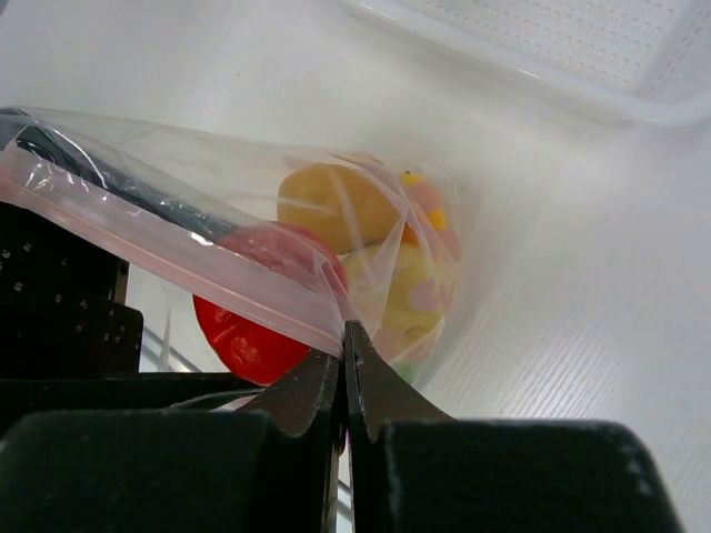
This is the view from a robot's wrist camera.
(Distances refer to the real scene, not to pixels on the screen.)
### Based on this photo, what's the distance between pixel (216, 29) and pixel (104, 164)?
~36 cm

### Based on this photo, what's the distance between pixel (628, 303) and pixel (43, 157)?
~37 cm

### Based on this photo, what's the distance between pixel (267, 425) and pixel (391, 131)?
~39 cm

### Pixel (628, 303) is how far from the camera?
~33 cm

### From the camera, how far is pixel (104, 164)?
~16 cm

